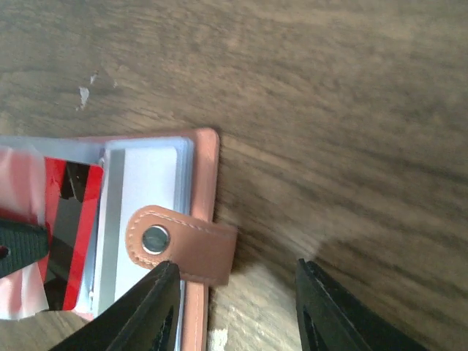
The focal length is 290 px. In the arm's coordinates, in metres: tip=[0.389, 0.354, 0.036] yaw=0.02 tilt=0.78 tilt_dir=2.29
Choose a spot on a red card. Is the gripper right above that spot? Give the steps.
Red card: pixel (74, 183)
Spot straight below the gripper: (259, 270)
Error right in the image: about -0.089 m
Error up in the image: about 0.035 m
Image right, in the arm's axes = (cos(yaw), sin(yaw)) = (cos(0.02), sin(0.02)) = (1.000, 0.020)
Image up, in the arm's axes = (-sin(yaw), cos(yaw)) = (-0.020, 1.000)
Move = error right * image right + error up * image up = -0.089 * (1.000, 0.020) + 0.035 * (-0.020, 1.000) = (-0.090, 0.033) m
Target = tip + move = (0.389, 0.354) + (-0.090, 0.033) = (0.299, 0.387) m
Length of the move = sqrt((-0.090)^2 + 0.033^2) = 0.096 m
Lined up (within 0.02 m)? 0.096 >= 0.02, so no
